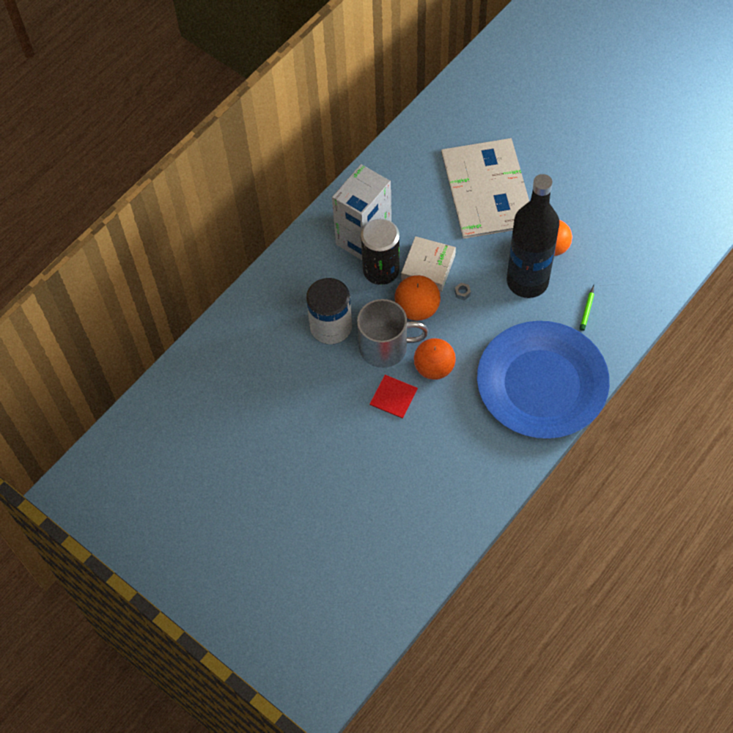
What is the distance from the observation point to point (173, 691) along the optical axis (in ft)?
8.760

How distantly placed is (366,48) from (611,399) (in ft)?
3.341

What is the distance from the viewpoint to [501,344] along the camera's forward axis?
2309 millimetres

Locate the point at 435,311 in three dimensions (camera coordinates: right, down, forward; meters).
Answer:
(0.121, -0.096, 2.326)

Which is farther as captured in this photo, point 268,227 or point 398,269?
point 268,227

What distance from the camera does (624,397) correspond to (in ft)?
10.283

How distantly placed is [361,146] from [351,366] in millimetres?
801

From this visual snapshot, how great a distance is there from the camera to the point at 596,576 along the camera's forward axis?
2.936m

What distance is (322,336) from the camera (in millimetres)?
2315

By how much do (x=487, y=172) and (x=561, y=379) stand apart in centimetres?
44.4

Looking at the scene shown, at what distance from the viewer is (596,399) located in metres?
2.257

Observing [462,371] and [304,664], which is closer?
[304,664]

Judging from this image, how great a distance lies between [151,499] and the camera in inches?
87.09

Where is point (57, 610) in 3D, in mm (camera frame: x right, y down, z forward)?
(-678, 537, 2933)

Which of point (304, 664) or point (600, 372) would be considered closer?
point (304, 664)

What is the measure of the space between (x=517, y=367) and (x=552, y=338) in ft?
0.270

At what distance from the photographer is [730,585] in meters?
2.918
